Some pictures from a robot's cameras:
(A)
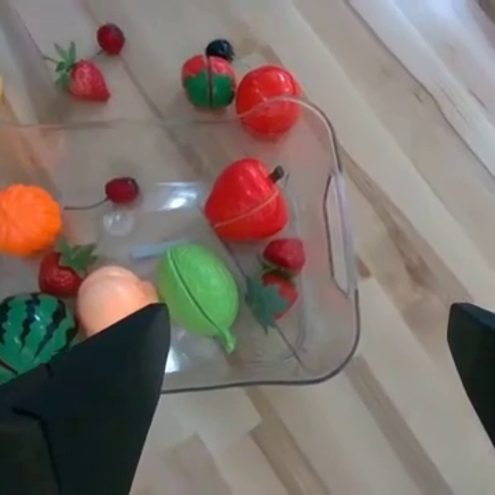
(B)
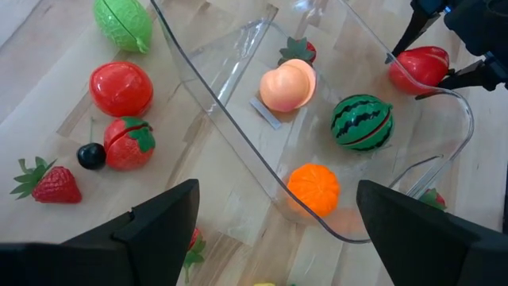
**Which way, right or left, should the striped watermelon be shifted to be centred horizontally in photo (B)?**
Left

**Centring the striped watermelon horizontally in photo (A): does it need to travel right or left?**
Right

